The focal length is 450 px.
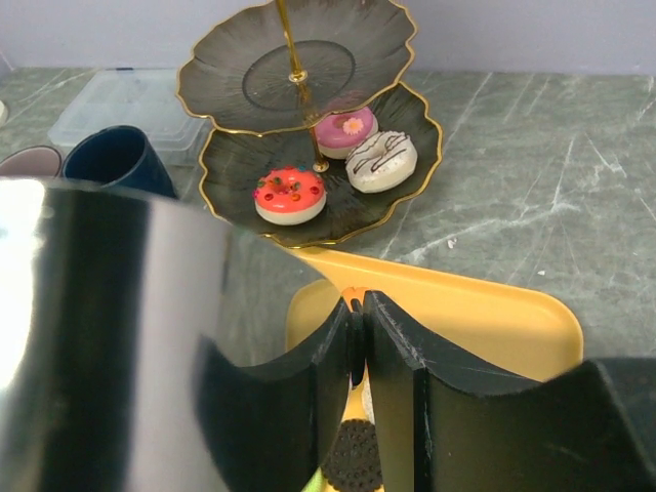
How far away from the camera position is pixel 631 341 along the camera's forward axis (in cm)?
33.4

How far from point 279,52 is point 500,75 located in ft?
0.90

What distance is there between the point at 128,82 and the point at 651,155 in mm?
603

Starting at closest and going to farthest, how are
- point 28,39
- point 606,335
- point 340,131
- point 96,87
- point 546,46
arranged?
point 606,335
point 340,131
point 546,46
point 96,87
point 28,39

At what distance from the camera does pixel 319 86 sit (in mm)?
374

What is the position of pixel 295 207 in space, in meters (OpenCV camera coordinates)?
(-0.030, -0.035, 0.402)

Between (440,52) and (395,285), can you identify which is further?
(440,52)

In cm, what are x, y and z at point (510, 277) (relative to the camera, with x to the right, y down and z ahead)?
(15.3, 2.6, 37.9)

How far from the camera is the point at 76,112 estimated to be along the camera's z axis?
557mm

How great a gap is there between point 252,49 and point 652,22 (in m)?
0.40

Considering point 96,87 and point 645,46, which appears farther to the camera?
point 96,87

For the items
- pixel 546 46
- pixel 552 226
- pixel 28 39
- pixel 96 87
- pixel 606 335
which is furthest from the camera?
pixel 28 39

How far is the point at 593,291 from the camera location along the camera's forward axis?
1.181 ft

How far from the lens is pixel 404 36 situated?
0.38 meters

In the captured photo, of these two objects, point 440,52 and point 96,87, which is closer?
point 440,52

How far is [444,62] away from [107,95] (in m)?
0.43

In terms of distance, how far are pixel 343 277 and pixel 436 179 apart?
144 mm

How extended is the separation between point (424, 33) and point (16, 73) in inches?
27.10

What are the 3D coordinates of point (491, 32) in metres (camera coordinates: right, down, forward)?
(0.183, -0.240, 0.504)

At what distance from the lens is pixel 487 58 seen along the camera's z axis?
52.8cm

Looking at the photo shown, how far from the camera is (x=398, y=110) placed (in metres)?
0.48

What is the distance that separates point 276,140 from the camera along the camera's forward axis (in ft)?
1.64

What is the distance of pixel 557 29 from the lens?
19.04 inches
